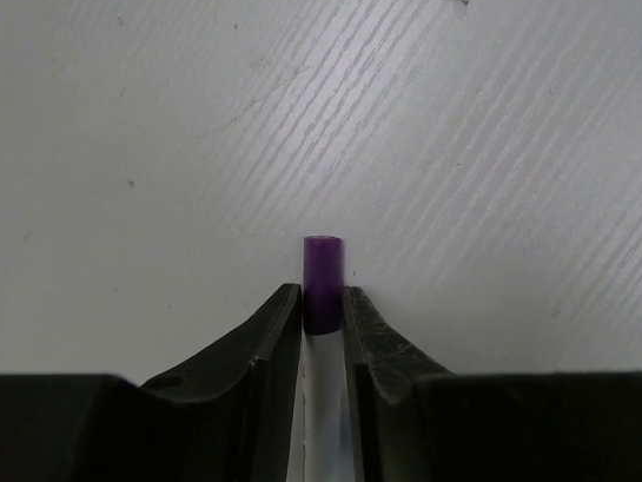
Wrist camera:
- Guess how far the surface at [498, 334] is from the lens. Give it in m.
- About 0.140 m.
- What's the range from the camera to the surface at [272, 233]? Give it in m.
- Roughly 0.152 m.
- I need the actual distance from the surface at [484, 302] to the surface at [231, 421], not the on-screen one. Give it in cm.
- The distance is about 10.0 cm.
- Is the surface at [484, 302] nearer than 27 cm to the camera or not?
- Yes
